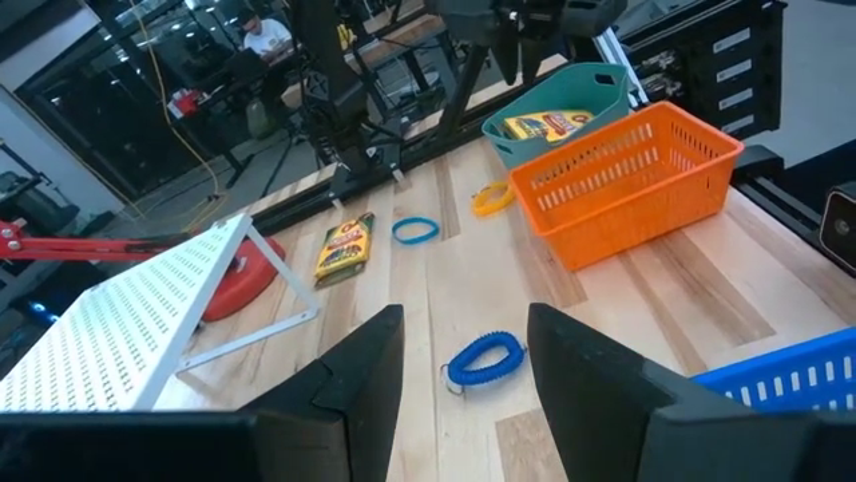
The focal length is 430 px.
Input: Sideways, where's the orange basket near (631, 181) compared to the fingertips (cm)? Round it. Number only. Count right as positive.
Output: 18
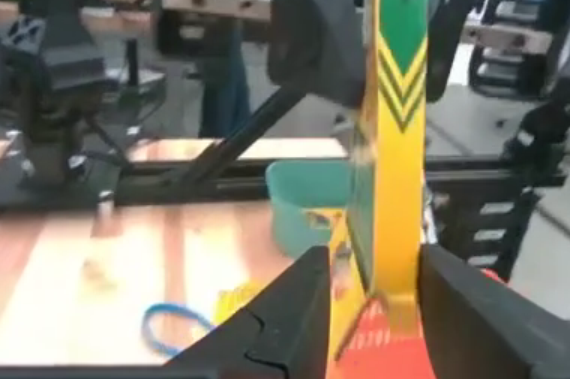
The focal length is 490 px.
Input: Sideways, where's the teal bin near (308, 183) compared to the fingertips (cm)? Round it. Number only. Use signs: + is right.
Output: -4
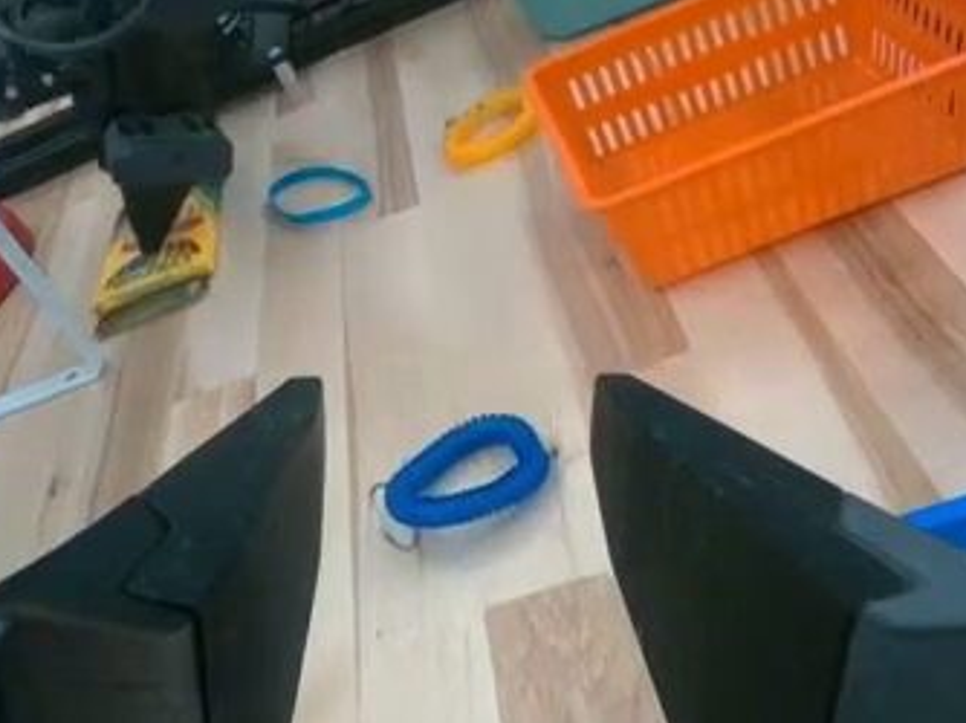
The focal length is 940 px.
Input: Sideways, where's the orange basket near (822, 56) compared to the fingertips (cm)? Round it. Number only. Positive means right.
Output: 18
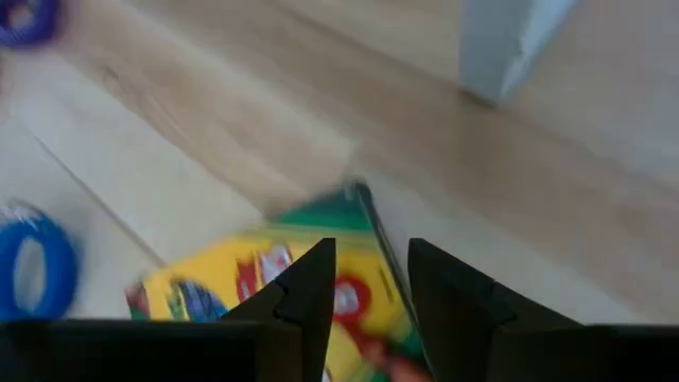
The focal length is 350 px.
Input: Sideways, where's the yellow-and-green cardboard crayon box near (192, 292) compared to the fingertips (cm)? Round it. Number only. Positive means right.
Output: -7
